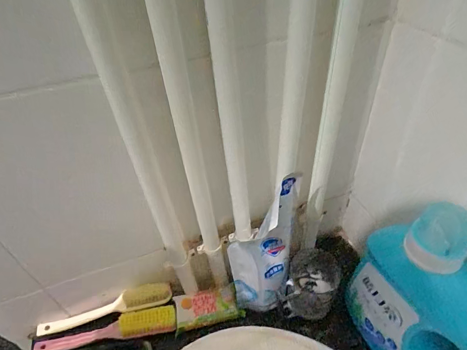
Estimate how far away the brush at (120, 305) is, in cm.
54.6
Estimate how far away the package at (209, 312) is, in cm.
53.9
